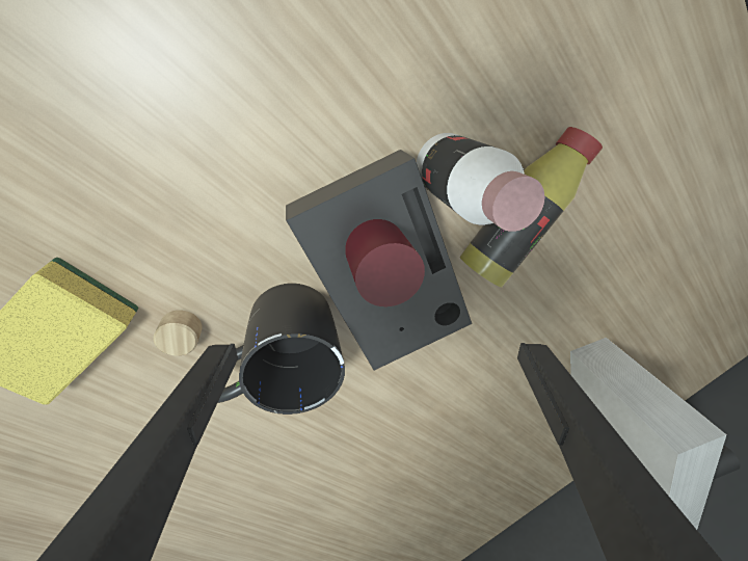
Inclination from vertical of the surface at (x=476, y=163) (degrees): 24
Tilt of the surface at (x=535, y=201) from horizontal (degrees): 0
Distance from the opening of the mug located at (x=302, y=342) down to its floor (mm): 67
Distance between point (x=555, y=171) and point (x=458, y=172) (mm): 101
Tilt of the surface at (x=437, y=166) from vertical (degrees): 0
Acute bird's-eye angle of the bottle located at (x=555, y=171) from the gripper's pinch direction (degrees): 56
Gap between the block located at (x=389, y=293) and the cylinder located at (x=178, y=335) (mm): 109
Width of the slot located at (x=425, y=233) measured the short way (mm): 12
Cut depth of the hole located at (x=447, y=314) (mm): 19
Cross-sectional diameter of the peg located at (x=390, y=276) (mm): 45
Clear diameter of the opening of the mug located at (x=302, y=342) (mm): 68
